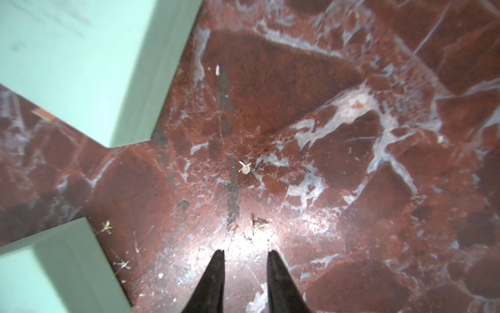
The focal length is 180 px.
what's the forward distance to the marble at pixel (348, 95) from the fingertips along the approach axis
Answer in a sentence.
To be level with the marble at pixel (348, 95), the gripper must still advance 5 centimeters.
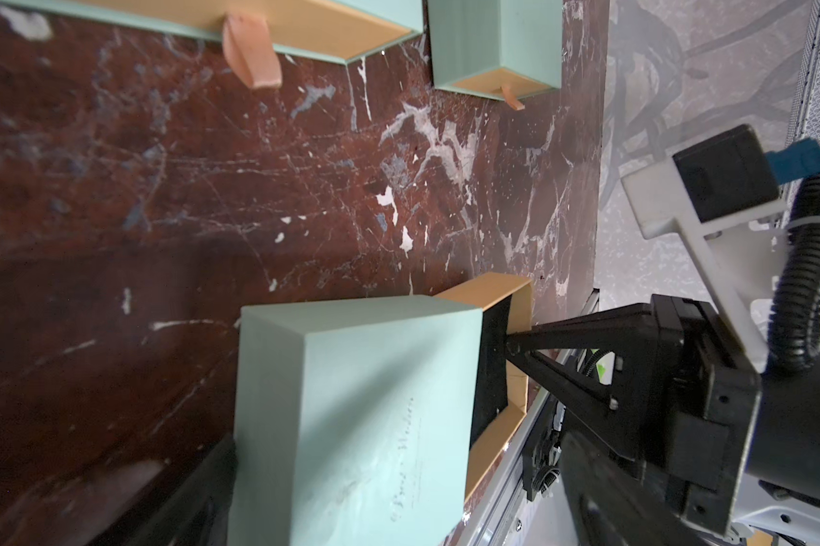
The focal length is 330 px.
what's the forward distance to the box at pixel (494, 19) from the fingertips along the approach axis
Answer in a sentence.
To be level with the box at pixel (494, 19), the gripper must still advance 10 centimeters.
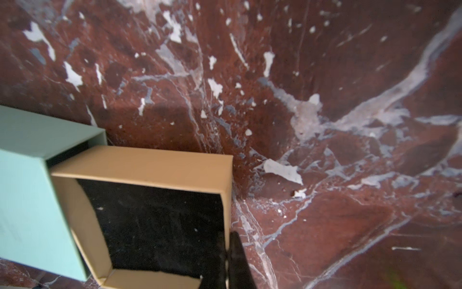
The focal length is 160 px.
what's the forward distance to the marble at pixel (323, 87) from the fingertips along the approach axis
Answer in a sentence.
To be level with the marble at pixel (323, 87), the gripper must still advance 2 centimeters.
